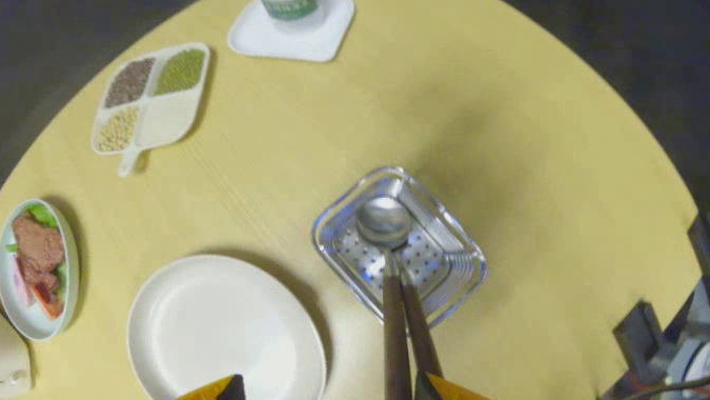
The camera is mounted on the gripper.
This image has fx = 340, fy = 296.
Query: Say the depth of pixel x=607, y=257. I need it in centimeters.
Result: It's about 28.1 centimeters away.
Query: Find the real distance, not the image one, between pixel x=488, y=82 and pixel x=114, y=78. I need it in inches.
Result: Approximately 18.7 inches.
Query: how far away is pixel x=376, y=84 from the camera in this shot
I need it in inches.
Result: The depth is 13.9 inches.
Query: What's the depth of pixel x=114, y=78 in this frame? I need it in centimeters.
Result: That's 36.6 centimeters.
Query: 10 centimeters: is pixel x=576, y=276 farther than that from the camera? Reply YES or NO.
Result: YES
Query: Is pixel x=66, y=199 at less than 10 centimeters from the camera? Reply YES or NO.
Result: NO
